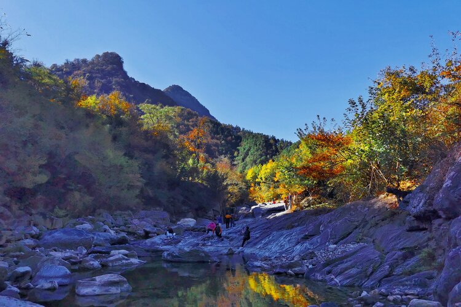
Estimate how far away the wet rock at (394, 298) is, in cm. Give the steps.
Edge pixels: (387, 298), (401, 298)
True size ≈ 37.7 cm
Size in the image = 401 - 387 = 14 px
Focal length ≈ 350 px
Depth = focal length * true size / size in the image = 350 * 37.7 / 14 = 942.5 cm
